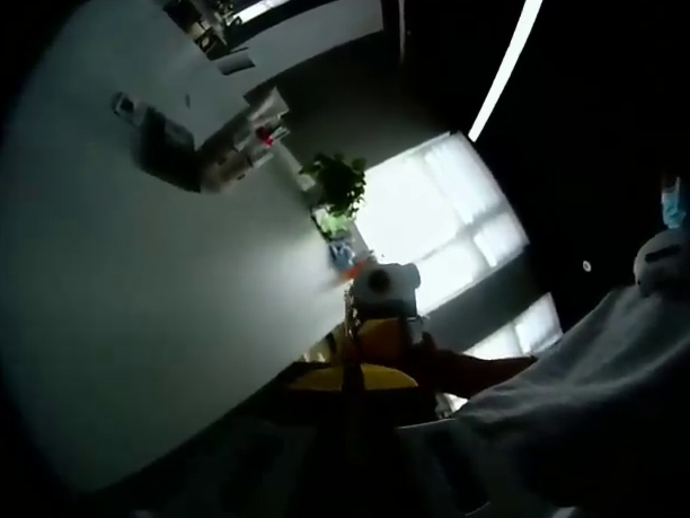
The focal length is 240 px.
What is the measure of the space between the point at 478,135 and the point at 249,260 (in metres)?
2.727

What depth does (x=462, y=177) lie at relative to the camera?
2519 millimetres

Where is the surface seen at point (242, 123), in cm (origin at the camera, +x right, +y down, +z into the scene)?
(-16.1, -20.9, 30.6)

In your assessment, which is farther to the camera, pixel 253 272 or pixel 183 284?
pixel 253 272

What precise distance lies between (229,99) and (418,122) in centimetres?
257.0

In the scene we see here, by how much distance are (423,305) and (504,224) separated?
1404mm

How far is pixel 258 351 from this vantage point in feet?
0.919

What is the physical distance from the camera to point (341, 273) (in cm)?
110.0

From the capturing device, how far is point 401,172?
104.42 inches

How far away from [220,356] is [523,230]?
10.412 feet

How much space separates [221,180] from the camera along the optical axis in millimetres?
353

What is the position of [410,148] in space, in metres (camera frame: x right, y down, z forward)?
(0.780, -1.320, 2.567)

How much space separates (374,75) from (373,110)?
64.1cm

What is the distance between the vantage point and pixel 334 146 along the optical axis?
8.739 feet

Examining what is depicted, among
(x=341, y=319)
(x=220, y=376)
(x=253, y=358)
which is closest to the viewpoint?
(x=220, y=376)

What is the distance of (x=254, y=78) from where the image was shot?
210.1 cm

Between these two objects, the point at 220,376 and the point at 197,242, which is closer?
the point at 220,376

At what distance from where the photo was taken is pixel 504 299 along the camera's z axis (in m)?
2.326

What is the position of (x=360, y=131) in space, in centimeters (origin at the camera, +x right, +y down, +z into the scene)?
(17.6, -155.4, 262.9)

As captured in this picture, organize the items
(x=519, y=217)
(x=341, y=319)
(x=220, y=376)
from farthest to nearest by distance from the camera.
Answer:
(x=519, y=217)
(x=341, y=319)
(x=220, y=376)

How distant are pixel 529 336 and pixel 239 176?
3313mm

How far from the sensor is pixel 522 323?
2264mm

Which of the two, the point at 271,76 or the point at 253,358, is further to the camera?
the point at 271,76
